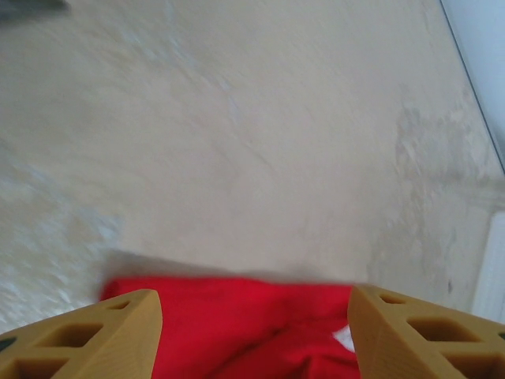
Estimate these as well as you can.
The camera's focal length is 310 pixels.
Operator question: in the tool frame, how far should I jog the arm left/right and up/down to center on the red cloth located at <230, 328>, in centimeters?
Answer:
1.4 centimeters to the left and 10.0 centimeters down
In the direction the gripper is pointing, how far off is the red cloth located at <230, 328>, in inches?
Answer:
2.8 inches
